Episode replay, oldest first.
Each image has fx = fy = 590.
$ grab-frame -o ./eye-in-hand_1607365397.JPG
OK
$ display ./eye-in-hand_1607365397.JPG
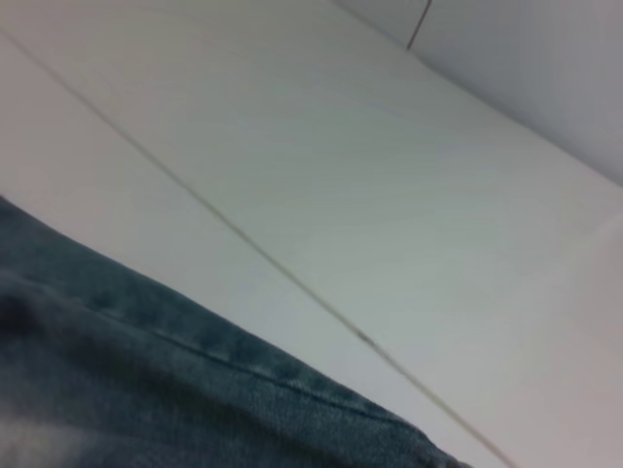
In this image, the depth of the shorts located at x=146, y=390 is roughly 31cm.
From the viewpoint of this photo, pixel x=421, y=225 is 52cm away.
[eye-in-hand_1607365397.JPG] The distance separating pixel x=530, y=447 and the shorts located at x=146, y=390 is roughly 23cm.
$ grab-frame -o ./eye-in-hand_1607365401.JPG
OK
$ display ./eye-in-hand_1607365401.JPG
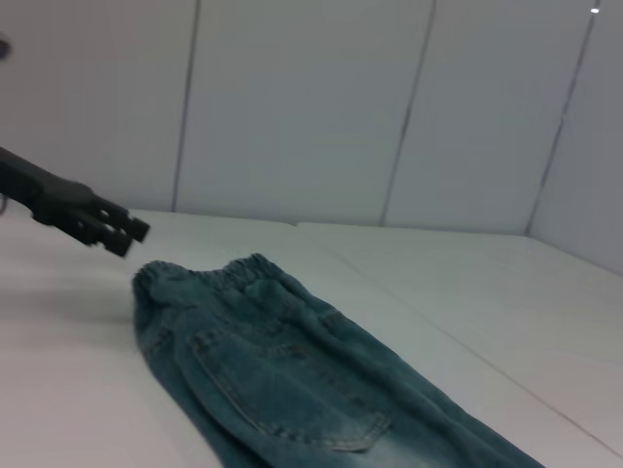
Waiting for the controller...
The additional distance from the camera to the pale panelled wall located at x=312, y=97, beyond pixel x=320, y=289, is 20cm.
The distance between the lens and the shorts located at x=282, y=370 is 49cm.
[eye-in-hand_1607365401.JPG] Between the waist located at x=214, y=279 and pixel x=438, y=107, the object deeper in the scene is pixel x=438, y=107.
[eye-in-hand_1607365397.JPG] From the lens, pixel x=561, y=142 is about 76cm away.
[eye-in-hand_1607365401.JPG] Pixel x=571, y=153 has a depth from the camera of 123cm.
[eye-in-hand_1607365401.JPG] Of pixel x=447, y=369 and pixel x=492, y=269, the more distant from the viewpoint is pixel x=492, y=269.
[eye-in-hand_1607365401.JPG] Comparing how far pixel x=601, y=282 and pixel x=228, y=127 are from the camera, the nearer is pixel x=228, y=127.
